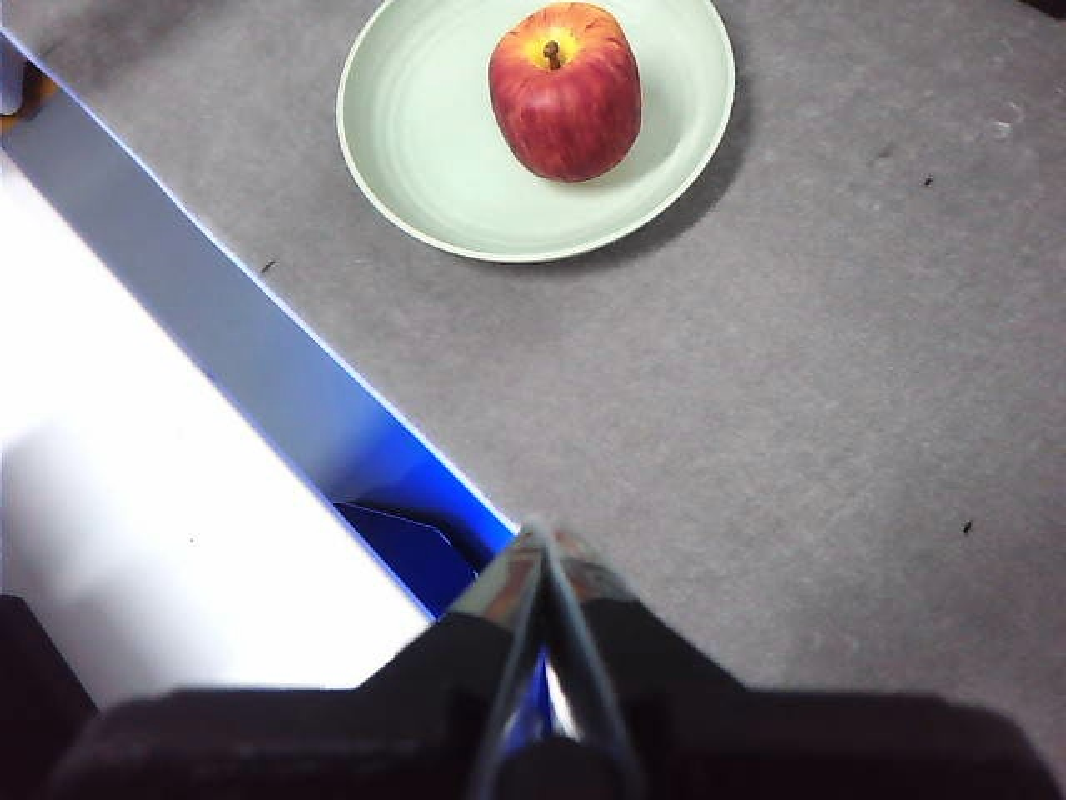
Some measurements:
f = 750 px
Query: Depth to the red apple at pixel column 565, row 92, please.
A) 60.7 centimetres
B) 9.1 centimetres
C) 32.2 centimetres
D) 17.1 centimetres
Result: C
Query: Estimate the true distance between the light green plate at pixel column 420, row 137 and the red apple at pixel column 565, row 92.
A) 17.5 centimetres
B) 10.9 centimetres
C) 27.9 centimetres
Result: B
